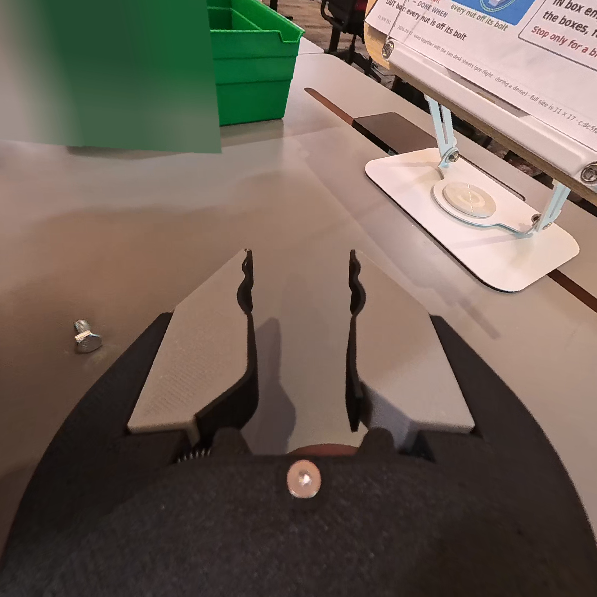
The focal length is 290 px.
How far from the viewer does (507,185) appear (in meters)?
0.385

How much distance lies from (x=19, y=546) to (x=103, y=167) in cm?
33.8

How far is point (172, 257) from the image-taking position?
0.791ft

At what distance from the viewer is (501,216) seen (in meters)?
0.329

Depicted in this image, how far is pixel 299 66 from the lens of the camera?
21.12 inches

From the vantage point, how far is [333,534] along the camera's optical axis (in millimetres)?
46

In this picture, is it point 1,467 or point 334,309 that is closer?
point 1,467

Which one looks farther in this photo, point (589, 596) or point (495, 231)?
point (495, 231)

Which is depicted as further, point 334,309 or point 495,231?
point 495,231

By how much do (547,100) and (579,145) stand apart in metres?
0.040

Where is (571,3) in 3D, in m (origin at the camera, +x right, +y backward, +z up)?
(0.163, -0.160, 0.177)

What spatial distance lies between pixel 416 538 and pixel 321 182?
333mm

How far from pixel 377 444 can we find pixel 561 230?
41.8 cm

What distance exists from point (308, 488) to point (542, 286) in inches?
13.12

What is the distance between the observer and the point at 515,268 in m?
0.287

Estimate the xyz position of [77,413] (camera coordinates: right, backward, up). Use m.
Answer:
(-0.048, -0.065, -0.025)

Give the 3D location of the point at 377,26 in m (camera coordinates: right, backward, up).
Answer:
(0.074, -0.254, 0.255)

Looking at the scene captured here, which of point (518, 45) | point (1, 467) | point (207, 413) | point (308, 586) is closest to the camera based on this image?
point (308, 586)

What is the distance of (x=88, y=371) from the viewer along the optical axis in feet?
0.603

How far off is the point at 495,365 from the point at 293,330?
0.159 m

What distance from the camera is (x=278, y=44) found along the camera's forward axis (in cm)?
31.5

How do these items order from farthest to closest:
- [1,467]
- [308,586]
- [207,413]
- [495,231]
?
[495,231] > [1,467] > [207,413] > [308,586]

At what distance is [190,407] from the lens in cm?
6.7
